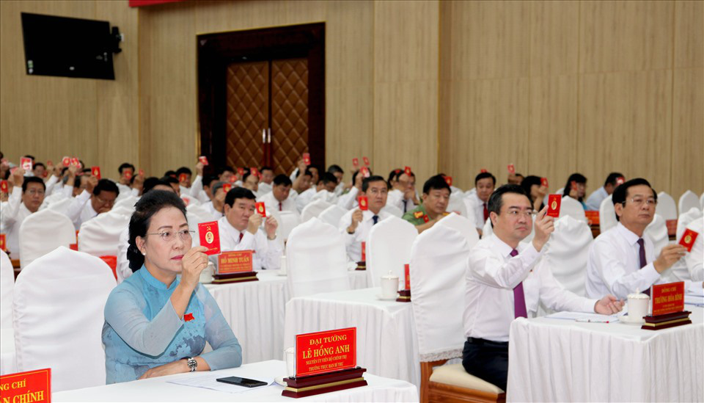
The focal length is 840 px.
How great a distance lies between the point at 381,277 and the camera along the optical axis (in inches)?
167

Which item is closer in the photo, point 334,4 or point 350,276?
point 350,276

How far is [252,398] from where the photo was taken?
216 cm

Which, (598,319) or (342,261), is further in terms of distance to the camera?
(342,261)

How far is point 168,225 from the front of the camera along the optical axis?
261cm

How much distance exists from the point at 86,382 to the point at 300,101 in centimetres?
1081

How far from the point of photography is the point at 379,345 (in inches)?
159

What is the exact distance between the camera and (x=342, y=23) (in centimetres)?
1258

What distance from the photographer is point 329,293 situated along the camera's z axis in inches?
176

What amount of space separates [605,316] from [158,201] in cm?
196

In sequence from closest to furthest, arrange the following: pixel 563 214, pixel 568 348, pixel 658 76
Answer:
1. pixel 568 348
2. pixel 563 214
3. pixel 658 76

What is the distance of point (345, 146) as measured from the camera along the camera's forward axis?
500 inches

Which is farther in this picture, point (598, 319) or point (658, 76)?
point (658, 76)

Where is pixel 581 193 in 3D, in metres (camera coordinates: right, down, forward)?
(2.70, -0.09, 9.90)

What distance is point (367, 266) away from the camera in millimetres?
4738

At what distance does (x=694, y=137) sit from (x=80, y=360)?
877 cm

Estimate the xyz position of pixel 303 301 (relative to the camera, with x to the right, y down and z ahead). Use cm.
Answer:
(-25, 51, 430)

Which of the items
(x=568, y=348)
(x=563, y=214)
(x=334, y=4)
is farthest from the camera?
(x=334, y=4)

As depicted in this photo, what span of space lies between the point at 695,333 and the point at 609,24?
774cm

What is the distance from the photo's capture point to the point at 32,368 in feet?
9.18

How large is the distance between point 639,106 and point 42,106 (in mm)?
12003

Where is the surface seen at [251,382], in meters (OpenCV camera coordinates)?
(-0.28, 0.50, 2.32)

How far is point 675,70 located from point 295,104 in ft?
19.3
